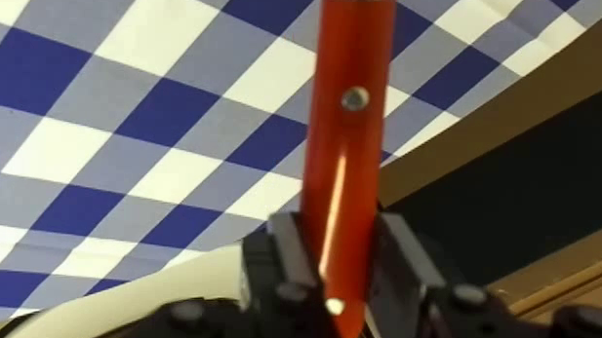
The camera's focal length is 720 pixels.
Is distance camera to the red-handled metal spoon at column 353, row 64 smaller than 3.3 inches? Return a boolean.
false

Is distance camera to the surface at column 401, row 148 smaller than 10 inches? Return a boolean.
false

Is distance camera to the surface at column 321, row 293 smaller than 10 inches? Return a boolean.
true

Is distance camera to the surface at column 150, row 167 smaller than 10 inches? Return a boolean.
false

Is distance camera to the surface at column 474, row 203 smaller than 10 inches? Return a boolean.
false

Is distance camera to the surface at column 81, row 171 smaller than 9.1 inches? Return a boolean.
false

